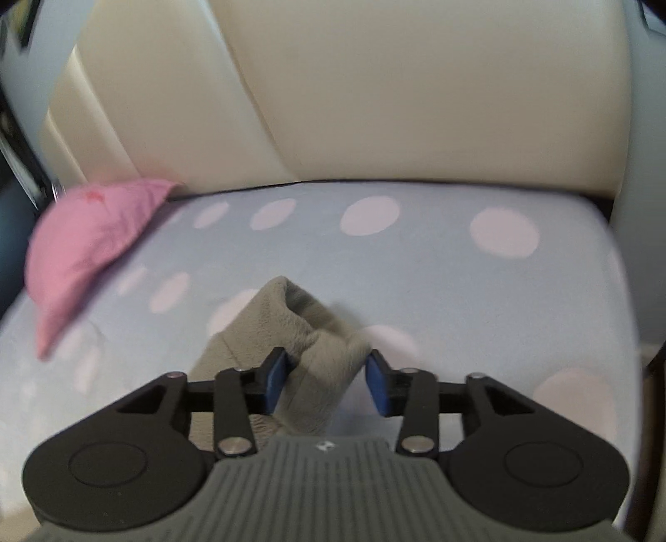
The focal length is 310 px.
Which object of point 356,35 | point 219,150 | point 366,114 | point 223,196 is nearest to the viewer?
point 356,35

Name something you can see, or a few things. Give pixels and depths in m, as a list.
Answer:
- pink pillow [92, 246]: 0.437 m
- headboard [375, 104]: 0.301 m

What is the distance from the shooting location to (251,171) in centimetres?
46.8

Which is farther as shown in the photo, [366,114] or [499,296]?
[366,114]

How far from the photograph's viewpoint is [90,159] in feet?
2.24

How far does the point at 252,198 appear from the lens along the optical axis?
471 mm

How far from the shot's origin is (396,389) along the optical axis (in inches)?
3.66

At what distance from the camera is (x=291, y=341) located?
5.33 inches

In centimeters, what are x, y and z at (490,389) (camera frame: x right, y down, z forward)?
(4.8, 3.3, 8.0)

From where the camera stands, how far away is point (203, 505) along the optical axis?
0.123 ft

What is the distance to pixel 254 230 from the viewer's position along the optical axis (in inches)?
15.53

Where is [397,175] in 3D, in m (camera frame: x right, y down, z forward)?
(0.083, -0.129, 0.364)

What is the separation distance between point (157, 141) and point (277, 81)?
333mm

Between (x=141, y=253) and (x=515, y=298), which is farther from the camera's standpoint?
(x=141, y=253)

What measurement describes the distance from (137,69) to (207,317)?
465mm

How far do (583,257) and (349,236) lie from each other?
23.4 centimetres

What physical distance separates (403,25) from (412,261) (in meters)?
0.23

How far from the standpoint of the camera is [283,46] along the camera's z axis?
277mm
